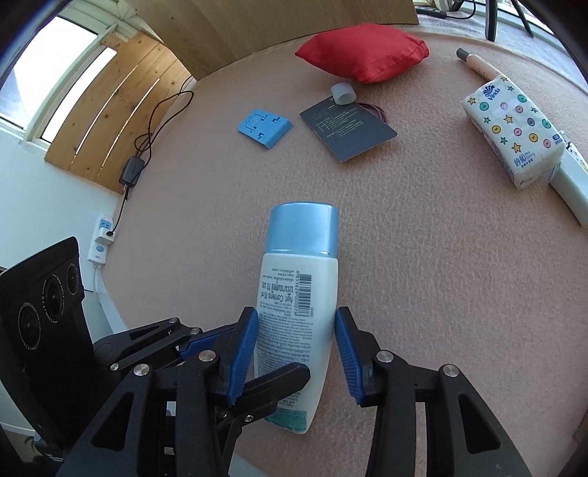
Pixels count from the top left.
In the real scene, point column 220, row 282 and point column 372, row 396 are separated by 16.3 centimetres, point to point.
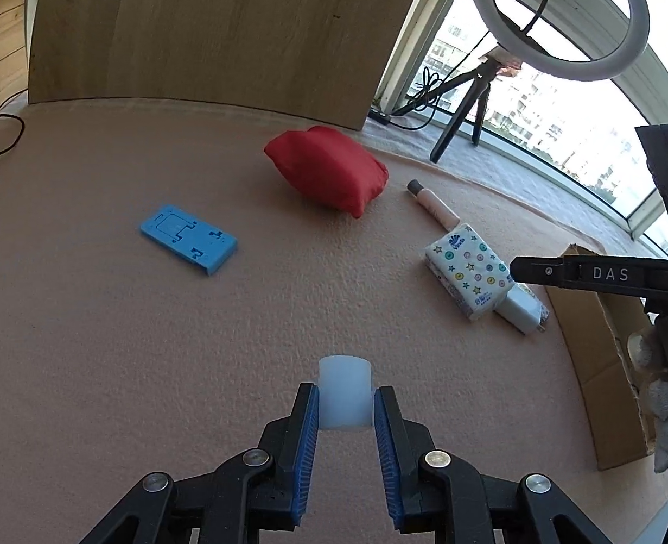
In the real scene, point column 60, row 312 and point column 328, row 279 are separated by 20.5 centimetres, point to point.
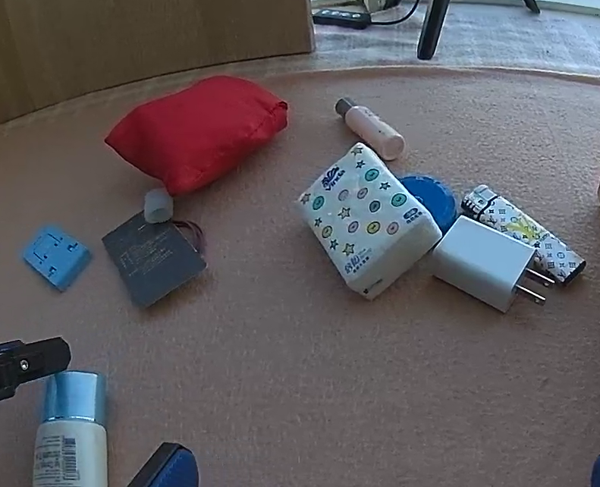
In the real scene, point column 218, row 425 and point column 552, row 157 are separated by 27.5 centimetres, point to point.
